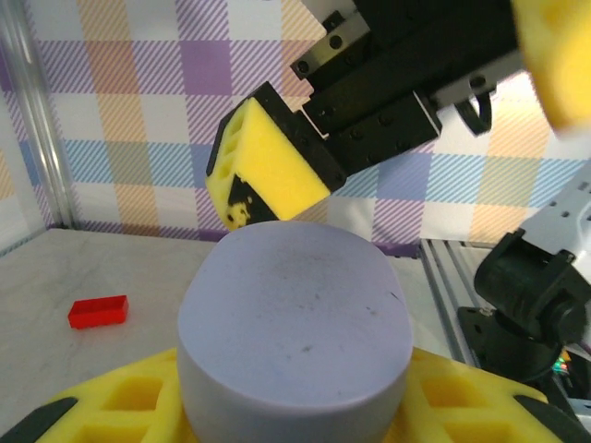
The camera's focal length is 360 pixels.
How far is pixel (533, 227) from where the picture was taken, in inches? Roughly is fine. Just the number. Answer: 13
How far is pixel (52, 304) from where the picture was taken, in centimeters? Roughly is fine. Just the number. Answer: 50
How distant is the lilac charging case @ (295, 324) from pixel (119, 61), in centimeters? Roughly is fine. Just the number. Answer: 72
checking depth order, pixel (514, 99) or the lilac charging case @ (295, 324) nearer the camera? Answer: lilac charging case @ (295, 324)
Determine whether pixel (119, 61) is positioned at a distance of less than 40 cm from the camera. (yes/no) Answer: no
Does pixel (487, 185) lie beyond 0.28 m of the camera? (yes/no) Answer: yes
